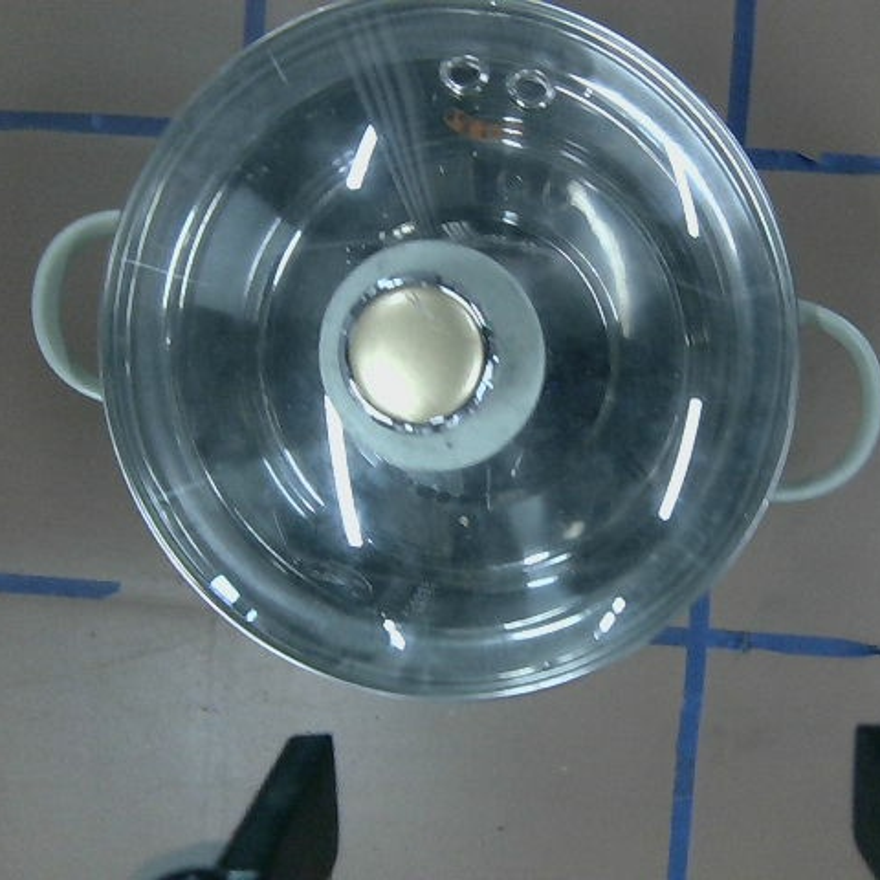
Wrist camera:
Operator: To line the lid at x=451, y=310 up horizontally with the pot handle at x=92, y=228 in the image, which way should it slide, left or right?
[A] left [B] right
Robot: [A] left
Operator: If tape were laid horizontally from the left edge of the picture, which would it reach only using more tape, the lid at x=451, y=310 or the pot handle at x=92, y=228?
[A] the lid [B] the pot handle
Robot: [A] the lid
